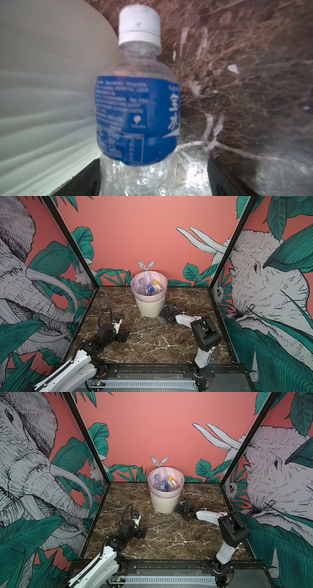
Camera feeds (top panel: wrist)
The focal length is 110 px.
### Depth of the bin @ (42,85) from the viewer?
0.062 metres

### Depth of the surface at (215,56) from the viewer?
0.090 metres

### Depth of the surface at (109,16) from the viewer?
0.137 metres

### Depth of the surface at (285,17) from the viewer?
0.070 metres

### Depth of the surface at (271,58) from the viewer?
0.075 metres

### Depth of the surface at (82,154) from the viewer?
0.094 metres

